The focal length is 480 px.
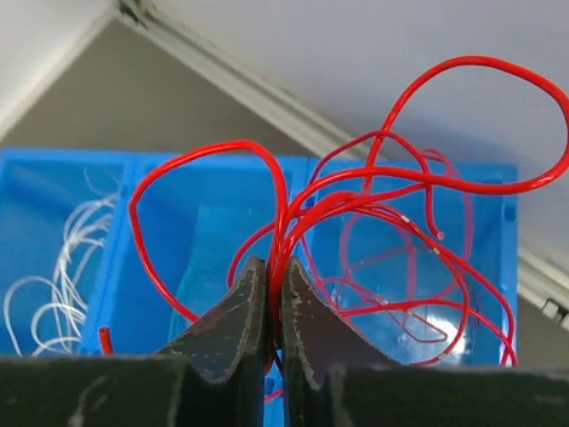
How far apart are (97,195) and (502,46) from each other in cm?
41.5

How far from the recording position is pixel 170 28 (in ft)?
2.063

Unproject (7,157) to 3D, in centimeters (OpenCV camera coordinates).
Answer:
(-26.2, -5.4, 44.8)

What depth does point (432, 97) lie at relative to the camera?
0.356 meters

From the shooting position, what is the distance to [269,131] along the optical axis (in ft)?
1.728

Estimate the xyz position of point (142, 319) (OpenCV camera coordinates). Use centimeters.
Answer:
(-12.4, 9.3, 41.8)

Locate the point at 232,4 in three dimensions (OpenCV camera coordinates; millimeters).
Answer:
(-52, -207, 464)

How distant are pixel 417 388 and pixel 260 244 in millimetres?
448

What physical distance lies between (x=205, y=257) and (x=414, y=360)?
223mm

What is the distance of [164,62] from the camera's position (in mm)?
593

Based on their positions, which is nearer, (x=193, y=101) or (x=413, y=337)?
(x=413, y=337)

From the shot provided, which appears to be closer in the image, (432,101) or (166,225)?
(432,101)

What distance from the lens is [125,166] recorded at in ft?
1.351

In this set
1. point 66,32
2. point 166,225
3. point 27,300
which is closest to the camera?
point 166,225

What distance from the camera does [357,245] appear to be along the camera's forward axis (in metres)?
0.453

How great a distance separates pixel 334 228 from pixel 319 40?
0.168 metres

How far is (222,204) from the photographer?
0.487 meters

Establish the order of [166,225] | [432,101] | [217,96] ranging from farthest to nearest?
1. [217,96]
2. [166,225]
3. [432,101]

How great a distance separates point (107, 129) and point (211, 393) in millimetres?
588

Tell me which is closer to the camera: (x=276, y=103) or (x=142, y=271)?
(x=142, y=271)

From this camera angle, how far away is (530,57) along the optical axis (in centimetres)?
25.4

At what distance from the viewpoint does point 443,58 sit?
1.008 feet

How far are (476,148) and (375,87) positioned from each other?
0.322 ft
